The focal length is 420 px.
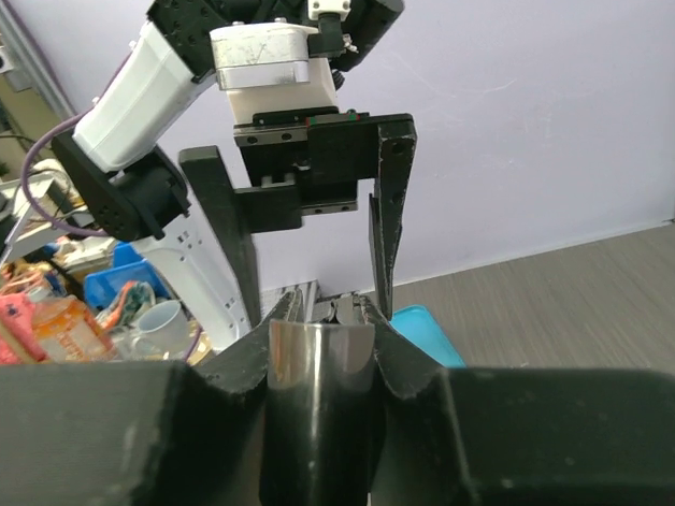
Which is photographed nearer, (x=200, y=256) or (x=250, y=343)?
(x=250, y=343)

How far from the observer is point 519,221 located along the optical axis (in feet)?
2.660

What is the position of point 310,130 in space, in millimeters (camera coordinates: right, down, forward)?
(-15, -68, 234)

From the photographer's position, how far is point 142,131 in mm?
383

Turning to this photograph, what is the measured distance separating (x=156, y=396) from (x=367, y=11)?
268 millimetres

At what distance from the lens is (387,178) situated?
0.246m

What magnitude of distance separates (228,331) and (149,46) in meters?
0.343

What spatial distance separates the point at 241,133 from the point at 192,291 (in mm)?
320

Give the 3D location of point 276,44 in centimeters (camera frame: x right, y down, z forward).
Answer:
(-2.8, -9.5, 19.0)

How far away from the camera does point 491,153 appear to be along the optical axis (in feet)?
2.430

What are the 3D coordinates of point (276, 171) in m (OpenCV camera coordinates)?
(-0.040, -0.054, 0.276)

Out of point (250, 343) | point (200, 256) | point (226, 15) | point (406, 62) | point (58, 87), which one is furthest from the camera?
point (58, 87)

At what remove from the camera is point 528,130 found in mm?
715

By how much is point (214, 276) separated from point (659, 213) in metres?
0.811

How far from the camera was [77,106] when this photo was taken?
2.433 ft

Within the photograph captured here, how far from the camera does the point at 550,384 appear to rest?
37mm

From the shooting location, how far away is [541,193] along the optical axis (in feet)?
2.553

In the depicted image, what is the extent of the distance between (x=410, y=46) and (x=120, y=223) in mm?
497

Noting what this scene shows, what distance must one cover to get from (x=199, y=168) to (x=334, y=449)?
193 millimetres

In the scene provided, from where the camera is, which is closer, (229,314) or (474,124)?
(229,314)

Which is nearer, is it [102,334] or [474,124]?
[474,124]

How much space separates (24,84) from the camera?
2.296 feet

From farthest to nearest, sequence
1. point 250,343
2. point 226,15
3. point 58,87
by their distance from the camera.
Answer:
point 58,87 → point 226,15 → point 250,343
